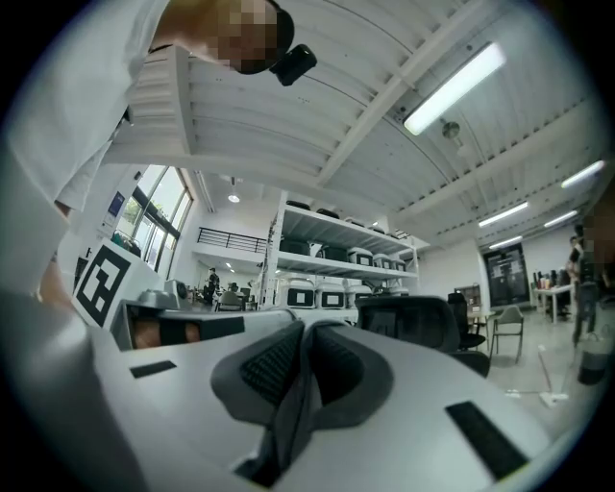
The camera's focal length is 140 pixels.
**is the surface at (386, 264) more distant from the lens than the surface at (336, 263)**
yes

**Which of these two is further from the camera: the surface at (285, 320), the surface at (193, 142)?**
the surface at (193, 142)

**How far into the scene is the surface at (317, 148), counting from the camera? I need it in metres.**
1.67 metres

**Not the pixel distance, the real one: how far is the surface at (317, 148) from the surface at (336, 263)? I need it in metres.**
1.48 metres

